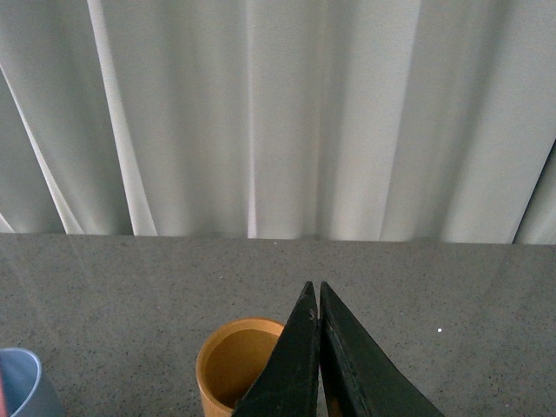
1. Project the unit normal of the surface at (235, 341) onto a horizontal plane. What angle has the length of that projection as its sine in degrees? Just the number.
84
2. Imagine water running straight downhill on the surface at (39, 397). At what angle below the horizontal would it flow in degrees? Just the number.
89
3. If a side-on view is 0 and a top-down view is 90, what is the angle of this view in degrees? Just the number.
32
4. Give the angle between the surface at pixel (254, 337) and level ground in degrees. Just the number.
83
